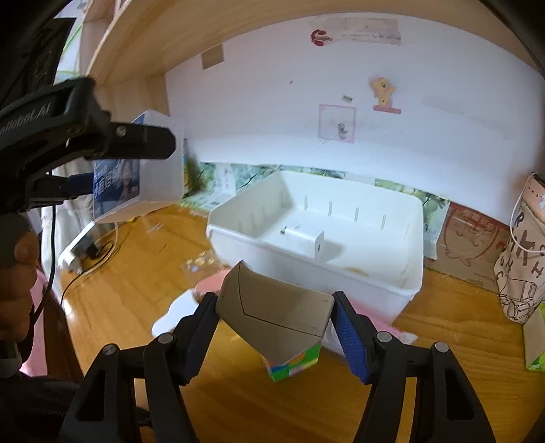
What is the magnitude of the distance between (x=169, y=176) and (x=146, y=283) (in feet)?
1.017

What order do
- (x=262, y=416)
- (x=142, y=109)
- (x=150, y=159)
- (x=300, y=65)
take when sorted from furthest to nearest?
(x=142, y=109) > (x=300, y=65) > (x=262, y=416) > (x=150, y=159)

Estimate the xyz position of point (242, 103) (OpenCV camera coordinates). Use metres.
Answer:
(-0.080, -0.324, 0.416)

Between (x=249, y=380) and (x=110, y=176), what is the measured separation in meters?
0.234

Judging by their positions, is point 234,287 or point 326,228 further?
point 326,228

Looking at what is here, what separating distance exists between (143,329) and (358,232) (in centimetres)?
42.0

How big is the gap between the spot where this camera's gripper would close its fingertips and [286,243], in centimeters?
26.2

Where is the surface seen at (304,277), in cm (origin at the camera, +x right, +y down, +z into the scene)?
(3.3, 4.4, 24.8)

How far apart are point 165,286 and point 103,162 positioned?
0.258m

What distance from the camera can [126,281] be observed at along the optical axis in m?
0.334

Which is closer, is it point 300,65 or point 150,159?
point 150,159

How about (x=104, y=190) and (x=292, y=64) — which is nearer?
(x=104, y=190)

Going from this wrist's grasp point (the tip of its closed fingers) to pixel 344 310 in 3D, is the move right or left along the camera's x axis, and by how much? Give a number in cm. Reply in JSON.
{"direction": "right", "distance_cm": 3.2}

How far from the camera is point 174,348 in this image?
6.6 cm

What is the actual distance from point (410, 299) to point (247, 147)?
0.469 metres

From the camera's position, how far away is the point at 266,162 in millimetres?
478

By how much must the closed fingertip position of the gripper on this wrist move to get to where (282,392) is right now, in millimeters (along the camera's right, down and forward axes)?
(5, 125, 54)

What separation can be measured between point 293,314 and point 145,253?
1.407 ft

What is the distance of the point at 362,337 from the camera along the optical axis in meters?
0.072

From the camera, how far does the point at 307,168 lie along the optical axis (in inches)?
16.88

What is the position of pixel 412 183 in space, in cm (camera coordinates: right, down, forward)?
(25.0, -10.6, 31.7)

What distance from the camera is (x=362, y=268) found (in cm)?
32.1

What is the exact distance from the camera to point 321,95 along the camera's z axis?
0.320 m

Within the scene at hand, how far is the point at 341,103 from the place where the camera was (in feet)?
1.020

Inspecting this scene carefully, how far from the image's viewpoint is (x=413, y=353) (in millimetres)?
63

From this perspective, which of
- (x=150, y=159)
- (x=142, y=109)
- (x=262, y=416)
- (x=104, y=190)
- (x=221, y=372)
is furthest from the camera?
(x=142, y=109)

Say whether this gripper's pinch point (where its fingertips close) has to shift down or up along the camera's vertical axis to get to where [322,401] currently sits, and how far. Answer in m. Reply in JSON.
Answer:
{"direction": "down", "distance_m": 0.132}
